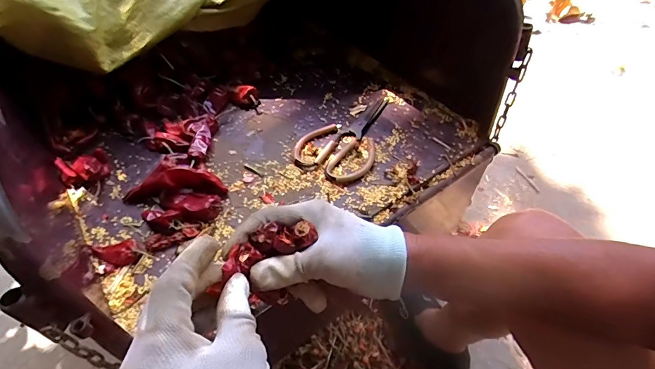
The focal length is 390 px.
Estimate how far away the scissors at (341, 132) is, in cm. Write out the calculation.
Edge pixels: (292, 151), (387, 104)
True size parallel to the image plane: about 16.0 cm
Size in pixels = sqrt((387 - 292)^2 + (151 - 104)^2) = 106 px
Distance = focal length * true size / size in pixels = 390 * 16.0 / 106 = 58.9 cm
